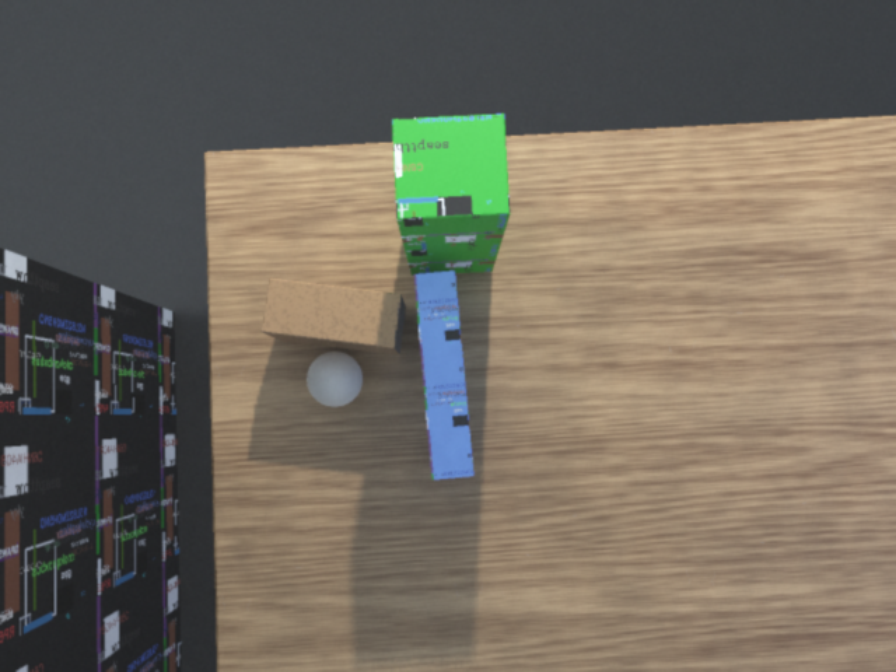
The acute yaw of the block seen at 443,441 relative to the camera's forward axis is 5 degrees.
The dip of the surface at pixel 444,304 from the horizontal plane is 0 degrees.
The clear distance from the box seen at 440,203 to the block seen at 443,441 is 1.1 cm.
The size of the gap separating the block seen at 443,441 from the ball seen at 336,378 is 4.5 cm.
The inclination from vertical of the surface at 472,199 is 90 degrees.
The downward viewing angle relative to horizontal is 84 degrees.
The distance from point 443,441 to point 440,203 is 16.6 cm.
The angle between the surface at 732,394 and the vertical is 90 degrees.
